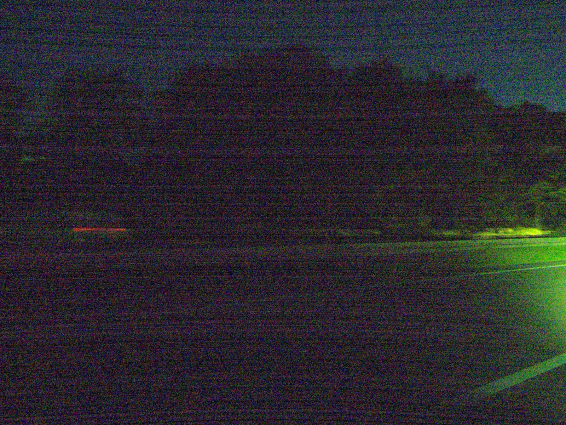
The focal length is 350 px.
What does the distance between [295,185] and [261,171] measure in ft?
13.5

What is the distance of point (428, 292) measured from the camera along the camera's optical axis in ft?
22.6

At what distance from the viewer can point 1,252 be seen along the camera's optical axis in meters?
5.02

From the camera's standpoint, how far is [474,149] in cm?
3664

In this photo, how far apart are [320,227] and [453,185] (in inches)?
727

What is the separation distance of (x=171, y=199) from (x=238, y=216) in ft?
23.0

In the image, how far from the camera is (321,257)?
792 cm

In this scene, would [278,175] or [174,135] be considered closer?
[278,175]

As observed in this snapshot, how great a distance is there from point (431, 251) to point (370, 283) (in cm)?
334

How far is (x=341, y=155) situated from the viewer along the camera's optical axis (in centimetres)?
3511

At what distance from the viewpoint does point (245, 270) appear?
23.3ft

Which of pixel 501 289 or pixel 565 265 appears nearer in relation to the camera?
pixel 501 289

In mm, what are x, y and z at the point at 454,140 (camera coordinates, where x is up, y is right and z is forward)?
(6856, 17084, 35005)

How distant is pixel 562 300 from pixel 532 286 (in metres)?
1.44

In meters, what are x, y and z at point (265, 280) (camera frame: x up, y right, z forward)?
(-1.39, -0.38, 7.41)

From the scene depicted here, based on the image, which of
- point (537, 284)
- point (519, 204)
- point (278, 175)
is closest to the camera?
point (537, 284)

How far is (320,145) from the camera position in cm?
3309

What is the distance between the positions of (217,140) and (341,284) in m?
29.2

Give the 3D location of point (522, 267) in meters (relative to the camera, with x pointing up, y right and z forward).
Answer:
(-1.63, 7.32, 10.76)

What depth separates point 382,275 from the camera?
8.39m

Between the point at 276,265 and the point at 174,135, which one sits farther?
the point at 174,135

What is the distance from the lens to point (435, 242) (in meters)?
10.1

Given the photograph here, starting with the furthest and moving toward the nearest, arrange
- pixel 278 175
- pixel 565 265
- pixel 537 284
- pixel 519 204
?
pixel 519 204 > pixel 278 175 > pixel 565 265 > pixel 537 284
